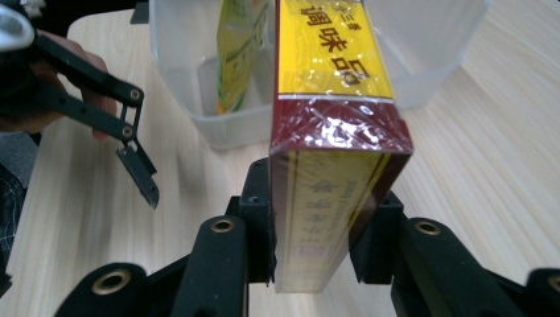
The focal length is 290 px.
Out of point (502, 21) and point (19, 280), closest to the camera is point (19, 280).
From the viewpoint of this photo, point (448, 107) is 0.27 metres away.
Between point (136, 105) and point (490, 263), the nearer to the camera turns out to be point (136, 105).
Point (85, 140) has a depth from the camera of 0.25 metres.
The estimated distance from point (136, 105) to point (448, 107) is 0.27 metres.
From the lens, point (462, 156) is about 0.24 metres away.
